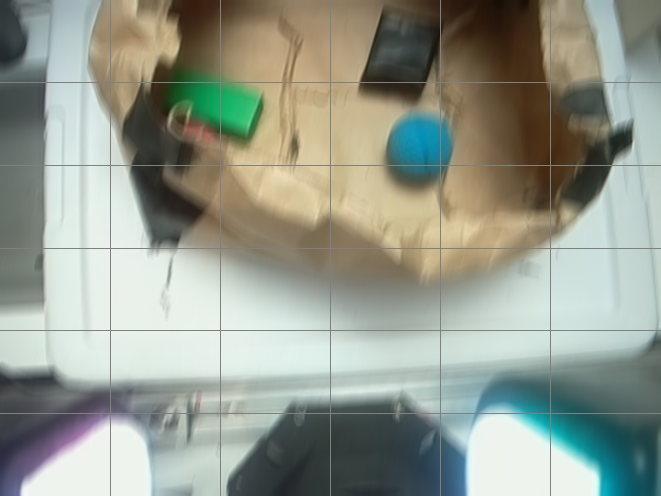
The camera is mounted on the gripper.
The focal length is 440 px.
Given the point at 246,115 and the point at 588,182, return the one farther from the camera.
point at 246,115
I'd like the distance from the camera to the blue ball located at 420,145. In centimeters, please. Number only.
27.1
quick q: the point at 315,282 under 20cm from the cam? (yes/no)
no
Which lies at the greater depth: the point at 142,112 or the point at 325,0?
point at 325,0
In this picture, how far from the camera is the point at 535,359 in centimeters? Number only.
28.9
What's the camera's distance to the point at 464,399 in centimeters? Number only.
28.5
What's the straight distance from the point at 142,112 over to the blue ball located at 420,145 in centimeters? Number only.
16.4
